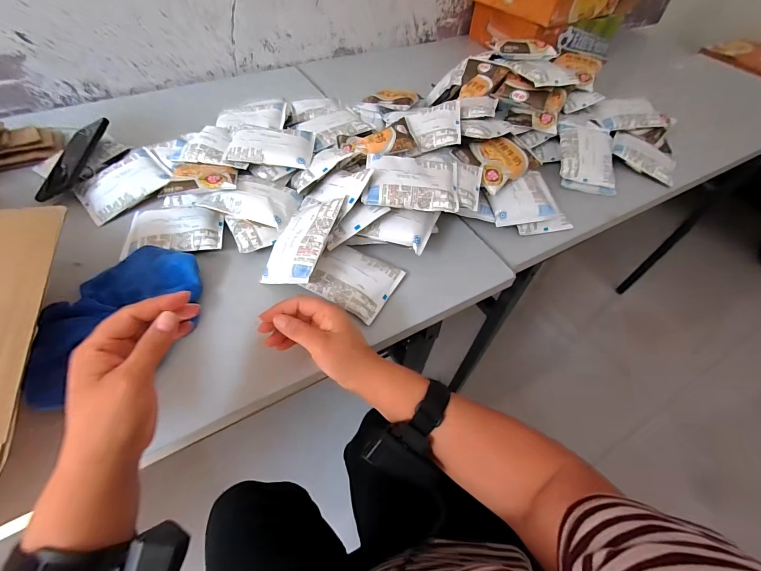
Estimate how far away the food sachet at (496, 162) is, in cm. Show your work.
Edge pixels: (465, 140), (505, 185)
True size: about 9.9 cm
Size in pixels = sqrt((505 - 465)^2 + (185 - 140)^2) = 60 px
Focal length: about 350 px
Distance = focal length * true size / size in pixels = 350 * 9.9 / 60 = 57.8 cm
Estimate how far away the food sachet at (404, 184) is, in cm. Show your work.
Edge pixels: (361, 197), (459, 206)
True size: about 13.9 cm
Size in pixels = sqrt((459 - 361)^2 + (206 - 197)^2) = 98 px
Distance = focal length * true size / size in pixels = 350 * 13.9 / 98 = 49.6 cm
